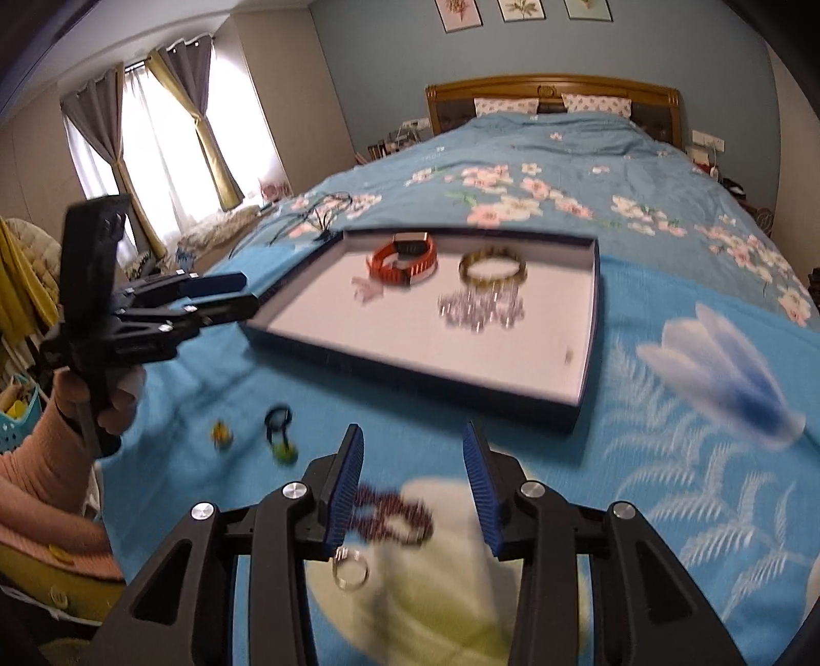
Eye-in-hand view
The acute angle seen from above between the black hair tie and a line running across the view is 63°.
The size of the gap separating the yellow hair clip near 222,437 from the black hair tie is 2.9 centimeters.
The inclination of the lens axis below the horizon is 39°.
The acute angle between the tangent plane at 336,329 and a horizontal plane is 1°.
